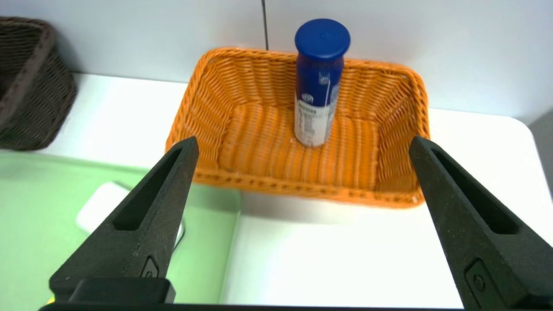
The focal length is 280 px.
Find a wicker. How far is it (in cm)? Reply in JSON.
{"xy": [235, 112], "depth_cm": 43.4}
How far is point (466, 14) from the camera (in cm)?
30.2
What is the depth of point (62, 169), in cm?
40.6
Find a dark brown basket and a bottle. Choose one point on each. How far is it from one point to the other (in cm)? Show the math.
Dark brown basket: at (37, 82), depth ≈ 37.6 cm
Bottle: at (321, 39), depth ≈ 25.5 cm
Offset across the image ≈ 36.6 cm
Depth offset = 37.6 − 25.5 = 12.1 cm
Straight-line distance = √(offset across the image² + depth offset²) = √(36.6² + 12.1²) = 38.5 cm
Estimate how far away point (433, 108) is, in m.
0.439
